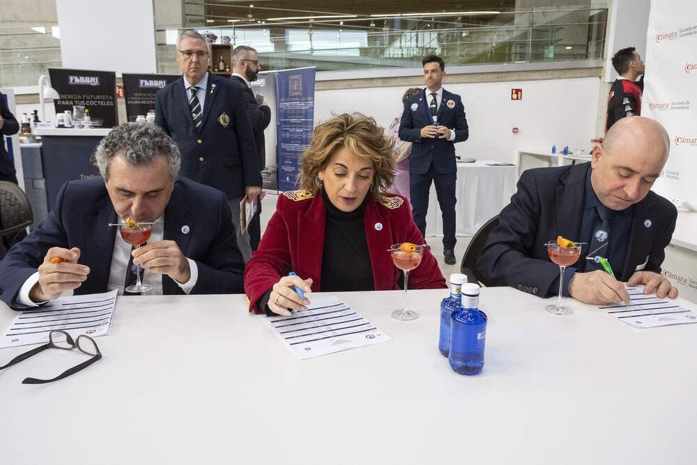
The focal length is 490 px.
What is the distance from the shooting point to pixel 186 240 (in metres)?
1.75

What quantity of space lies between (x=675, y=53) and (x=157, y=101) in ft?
10.9

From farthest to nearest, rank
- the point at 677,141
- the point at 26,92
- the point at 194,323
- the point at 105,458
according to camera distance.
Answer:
the point at 26,92
the point at 677,141
the point at 194,323
the point at 105,458

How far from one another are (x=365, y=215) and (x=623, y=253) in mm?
936

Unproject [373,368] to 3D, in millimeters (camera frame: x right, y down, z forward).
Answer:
(55, 305, 1095)

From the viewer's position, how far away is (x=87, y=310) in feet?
4.67

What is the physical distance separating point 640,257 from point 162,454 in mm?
1667

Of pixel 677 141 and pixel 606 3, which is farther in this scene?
pixel 606 3

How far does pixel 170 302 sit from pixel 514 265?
1140mm

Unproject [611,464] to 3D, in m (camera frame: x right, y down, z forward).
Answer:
(0.43, 0.38, 0.79)

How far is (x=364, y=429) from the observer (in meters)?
0.88

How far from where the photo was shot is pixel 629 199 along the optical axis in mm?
1634

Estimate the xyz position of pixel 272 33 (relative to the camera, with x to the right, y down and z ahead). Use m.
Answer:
(-1.28, -3.38, 8.29)

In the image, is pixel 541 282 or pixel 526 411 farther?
pixel 541 282

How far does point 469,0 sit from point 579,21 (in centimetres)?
198

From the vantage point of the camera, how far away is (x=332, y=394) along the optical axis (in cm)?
99

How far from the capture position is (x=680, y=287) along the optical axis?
2508 mm

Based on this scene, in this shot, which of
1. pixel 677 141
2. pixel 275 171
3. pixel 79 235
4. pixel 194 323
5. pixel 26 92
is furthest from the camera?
pixel 26 92

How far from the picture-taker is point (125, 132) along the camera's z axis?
164 centimetres

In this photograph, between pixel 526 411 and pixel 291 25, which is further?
pixel 291 25

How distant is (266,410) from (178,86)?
2.95m

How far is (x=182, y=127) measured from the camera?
132 inches

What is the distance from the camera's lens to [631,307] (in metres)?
1.46
